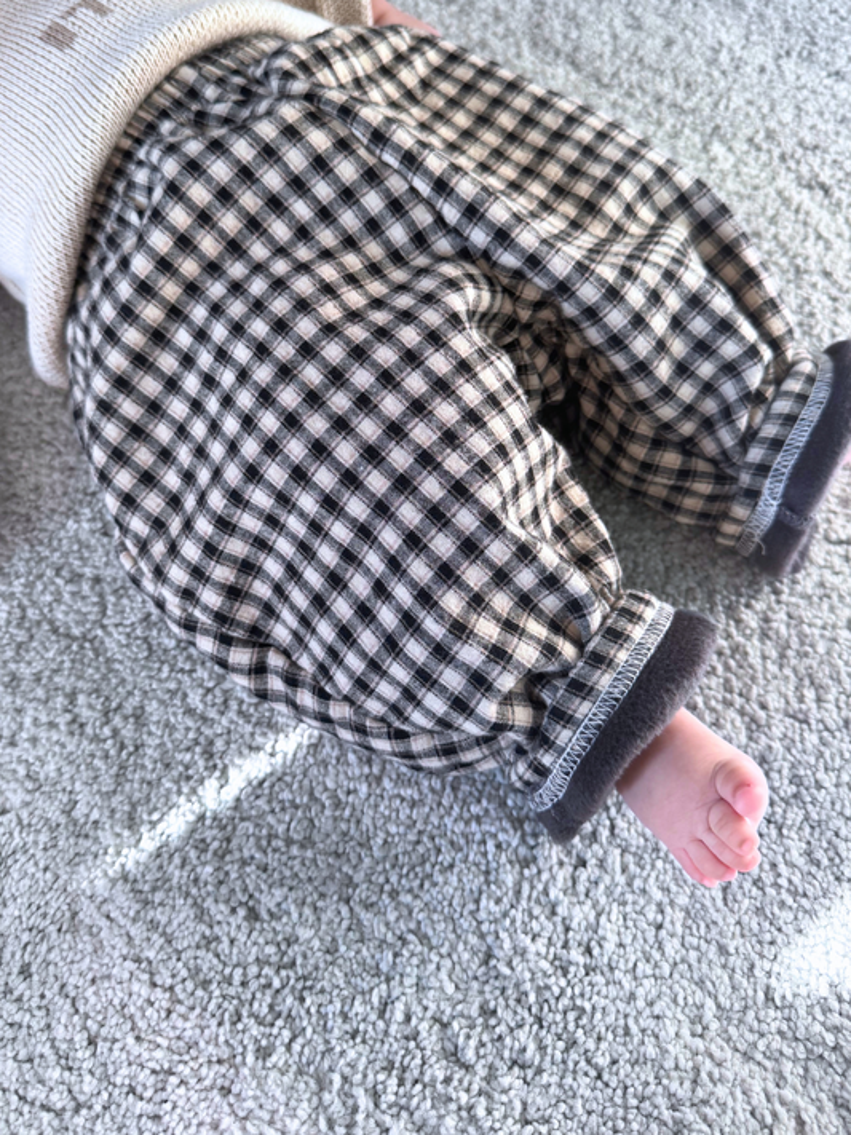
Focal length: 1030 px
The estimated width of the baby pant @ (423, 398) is 26.6cm.
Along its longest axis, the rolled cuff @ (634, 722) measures 9.9cm.
